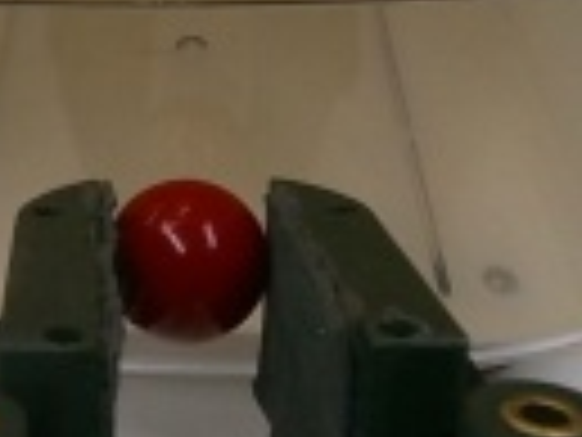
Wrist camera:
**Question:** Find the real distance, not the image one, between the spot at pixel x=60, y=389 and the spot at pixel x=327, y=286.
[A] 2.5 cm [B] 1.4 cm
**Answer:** [A] 2.5 cm

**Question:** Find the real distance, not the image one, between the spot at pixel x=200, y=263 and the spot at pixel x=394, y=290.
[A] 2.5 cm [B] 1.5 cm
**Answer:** [A] 2.5 cm

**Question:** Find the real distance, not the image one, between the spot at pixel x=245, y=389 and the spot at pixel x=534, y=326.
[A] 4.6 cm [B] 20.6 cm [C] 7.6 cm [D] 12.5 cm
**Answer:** [A] 4.6 cm

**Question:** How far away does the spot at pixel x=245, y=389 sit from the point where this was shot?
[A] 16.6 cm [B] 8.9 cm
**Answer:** [A] 16.6 cm

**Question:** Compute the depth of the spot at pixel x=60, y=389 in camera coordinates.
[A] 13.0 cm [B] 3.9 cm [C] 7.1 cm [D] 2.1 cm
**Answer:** [C] 7.1 cm

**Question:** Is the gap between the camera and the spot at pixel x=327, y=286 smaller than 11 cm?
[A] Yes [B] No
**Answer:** [A] Yes

